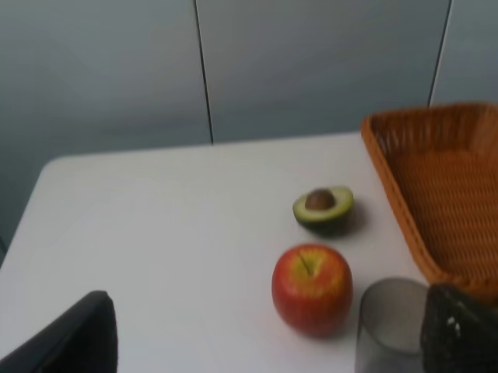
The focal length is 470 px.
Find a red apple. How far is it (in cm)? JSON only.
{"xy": [311, 290], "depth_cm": 42.9}
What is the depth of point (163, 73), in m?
0.683
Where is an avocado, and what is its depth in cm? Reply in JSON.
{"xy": [323, 208], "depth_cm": 54.1}
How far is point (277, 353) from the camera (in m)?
0.457
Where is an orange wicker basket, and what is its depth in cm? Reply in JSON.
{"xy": [436, 195], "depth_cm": 58.5}
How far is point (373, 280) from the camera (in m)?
0.514
